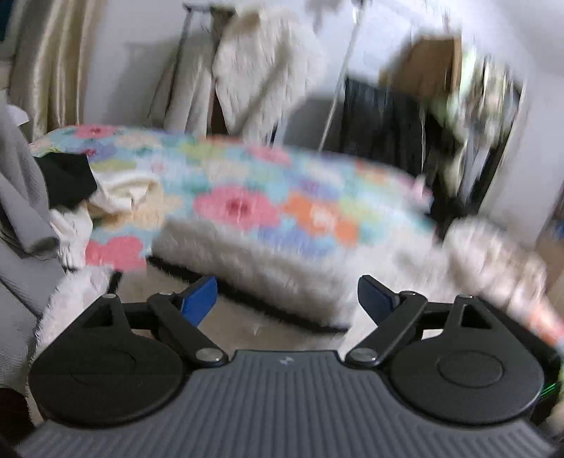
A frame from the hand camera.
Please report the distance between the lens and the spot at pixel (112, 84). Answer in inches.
41.9
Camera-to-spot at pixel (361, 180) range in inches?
33.2
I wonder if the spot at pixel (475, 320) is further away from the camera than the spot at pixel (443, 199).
no
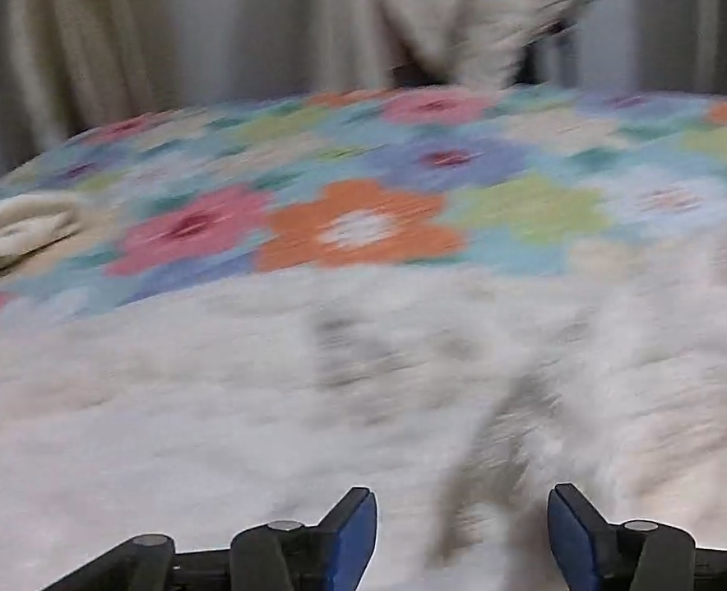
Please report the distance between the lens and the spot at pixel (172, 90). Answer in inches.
62.4
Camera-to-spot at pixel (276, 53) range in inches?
61.7
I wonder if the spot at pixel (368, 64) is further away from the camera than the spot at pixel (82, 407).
yes
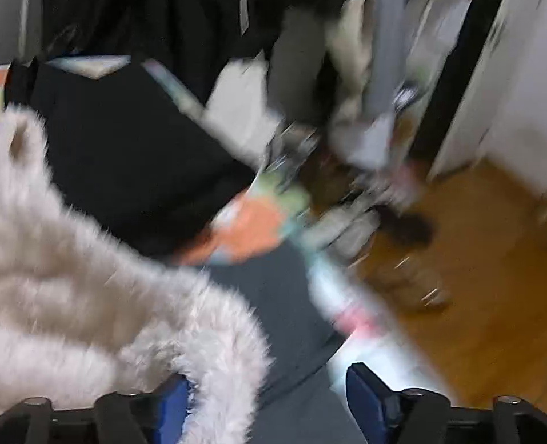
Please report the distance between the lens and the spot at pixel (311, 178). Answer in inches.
64.6
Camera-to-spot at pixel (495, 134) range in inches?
102.1
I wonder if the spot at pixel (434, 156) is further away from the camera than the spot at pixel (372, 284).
yes
